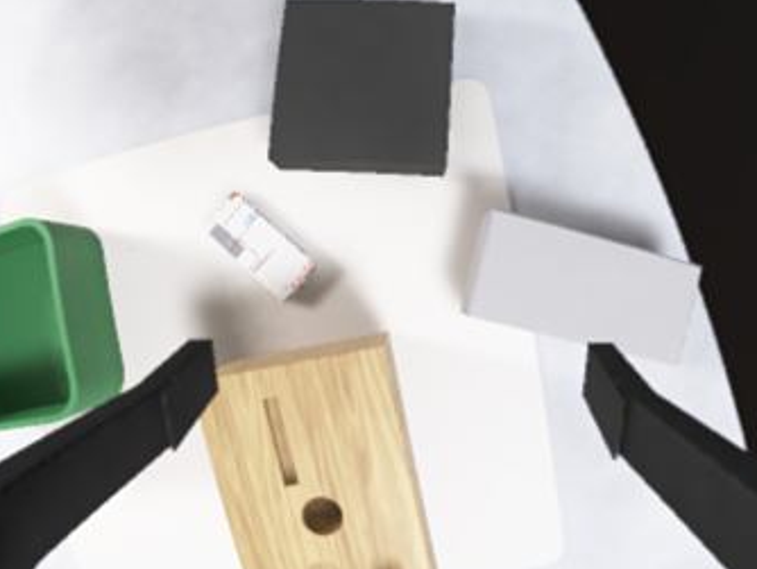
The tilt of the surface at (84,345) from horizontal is 90 deg.
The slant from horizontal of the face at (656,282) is 0 deg.
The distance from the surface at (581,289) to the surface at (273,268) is 15.8 centimetres.
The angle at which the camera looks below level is 87 deg.
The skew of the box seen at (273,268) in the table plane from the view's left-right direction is 41 deg.
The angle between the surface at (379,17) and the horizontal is 0 deg.
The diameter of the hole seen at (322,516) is 1.9 centimetres.
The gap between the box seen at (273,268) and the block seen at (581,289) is 7.9 centimetres.
